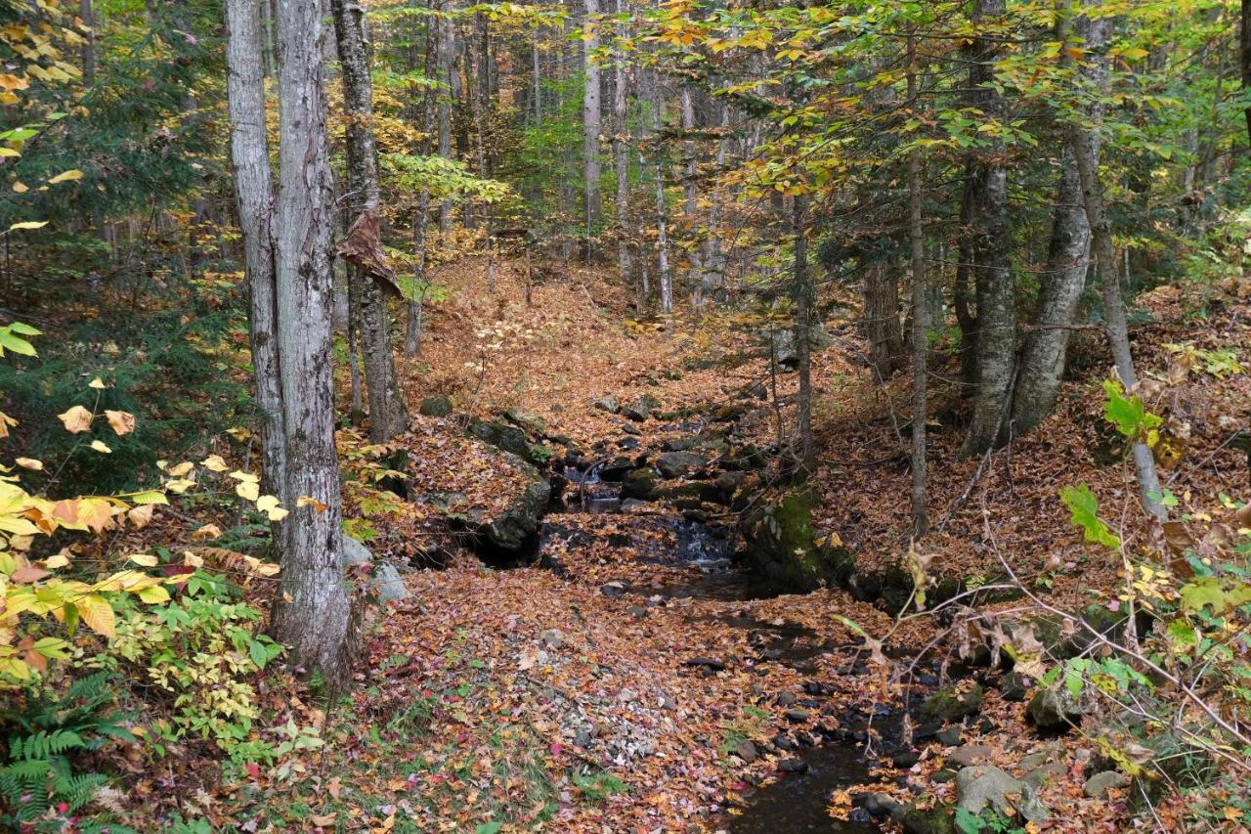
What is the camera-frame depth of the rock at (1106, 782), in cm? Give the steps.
Opposite edges: (1084, 793), (1124, 775)
Physical size parallel to the image plane ≈ 30.0 cm
Size in pixels = √((1124 - 1084)² + (793 - 775)²) = 44 px
Focal length ≈ 710 px
Distance = focal length × physical size / size in pixels = 710 × 30.0 / 44 = 484.1 cm
